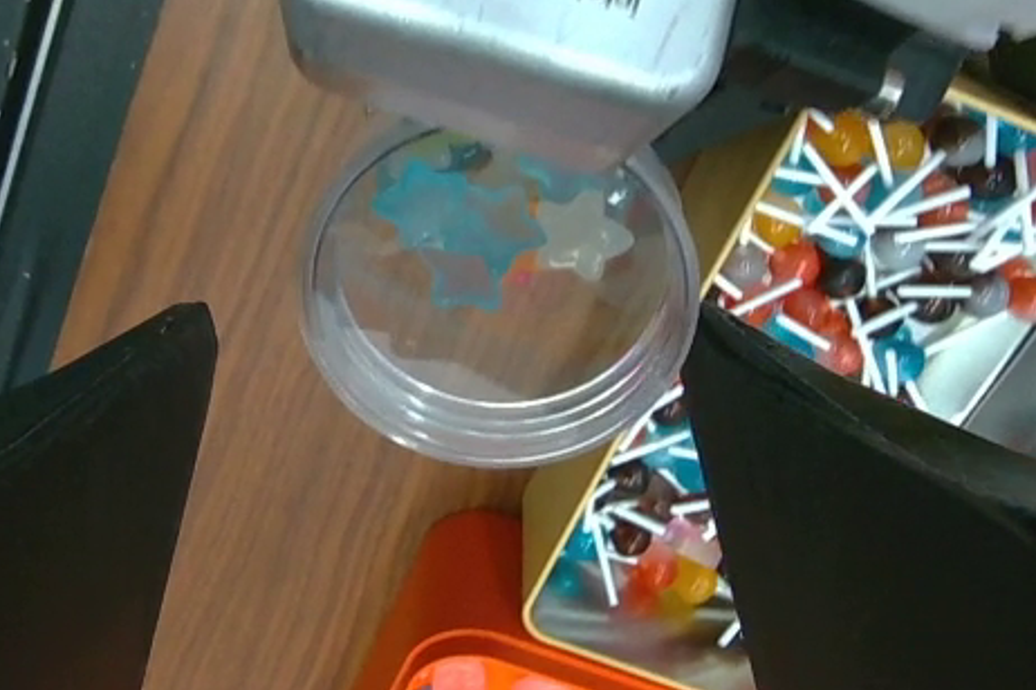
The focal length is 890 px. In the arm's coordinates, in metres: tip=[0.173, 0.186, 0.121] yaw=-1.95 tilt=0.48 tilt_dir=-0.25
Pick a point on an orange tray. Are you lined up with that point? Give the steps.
Orange tray: pixel (458, 605)
Spot straight below the gripper: (455, 229)
Error right in the picture ≈ -0.001 m
Error up in the picture ≈ -0.140 m
Picture right, in the arm's axes = (cos(yaw), sin(yaw)) = (cos(-1.95), sin(-1.95)) = (-0.370, -0.929)
Picture up, in the arm's axes = (-sin(yaw), cos(yaw)) = (0.929, -0.370)
Move = error right × picture right + error up × picture up = -0.001 × (-0.370, -0.929) + (-0.140) × (0.929, -0.370) = (-0.130, 0.053) m
New position = tip + move = (0.173, 0.186) + (-0.130, 0.053) = (0.043, 0.239) m
Distance to move = √((-0.130)² + 0.053²) = 0.140 m
Lined up (within 0.02 m)? 0.140 ≥ 0.02, so no
